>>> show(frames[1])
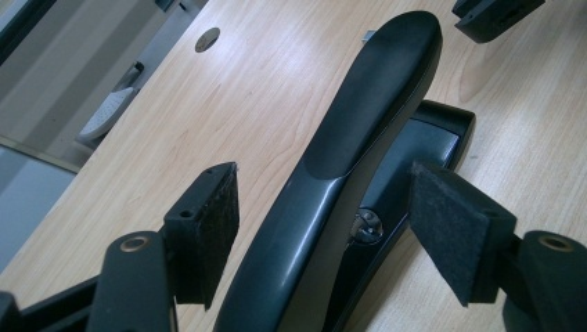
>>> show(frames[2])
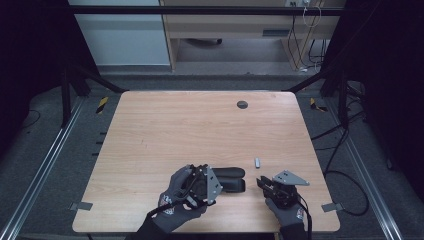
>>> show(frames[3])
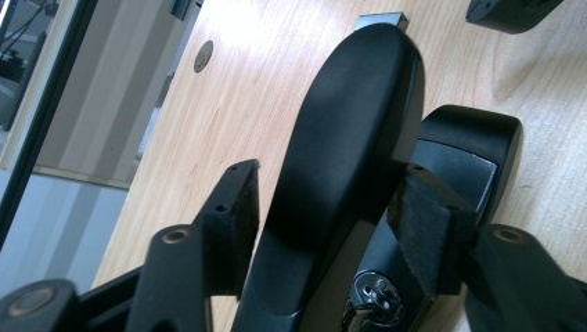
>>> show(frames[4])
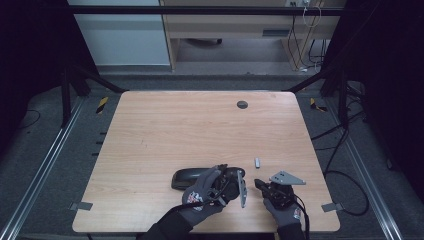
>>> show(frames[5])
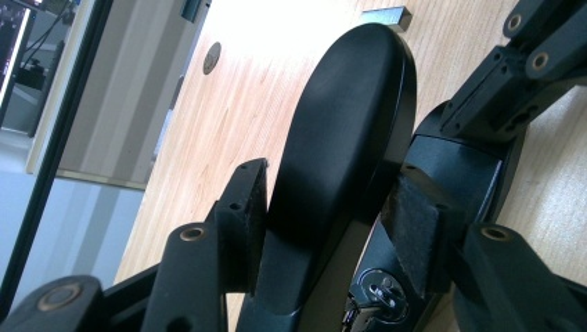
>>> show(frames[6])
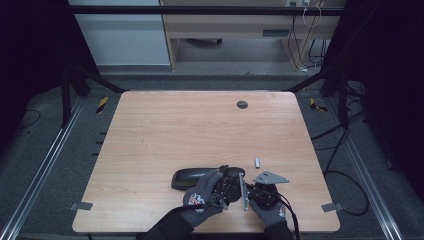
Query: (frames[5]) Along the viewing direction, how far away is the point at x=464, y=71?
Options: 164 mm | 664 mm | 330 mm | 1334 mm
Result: 164 mm
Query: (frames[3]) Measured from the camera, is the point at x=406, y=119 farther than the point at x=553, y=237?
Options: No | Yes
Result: No
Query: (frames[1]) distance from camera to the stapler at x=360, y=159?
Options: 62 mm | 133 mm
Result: 133 mm
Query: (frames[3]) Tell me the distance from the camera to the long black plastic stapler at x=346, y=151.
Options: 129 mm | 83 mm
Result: 83 mm
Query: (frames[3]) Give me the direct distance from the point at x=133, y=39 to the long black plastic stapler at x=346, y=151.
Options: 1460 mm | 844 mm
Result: 1460 mm
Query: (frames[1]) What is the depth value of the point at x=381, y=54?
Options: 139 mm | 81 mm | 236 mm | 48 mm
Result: 139 mm
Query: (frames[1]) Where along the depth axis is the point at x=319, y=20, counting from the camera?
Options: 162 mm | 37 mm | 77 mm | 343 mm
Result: 343 mm
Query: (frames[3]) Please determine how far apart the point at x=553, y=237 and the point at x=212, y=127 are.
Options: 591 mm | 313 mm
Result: 313 mm
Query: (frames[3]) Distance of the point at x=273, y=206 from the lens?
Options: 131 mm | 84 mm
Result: 84 mm
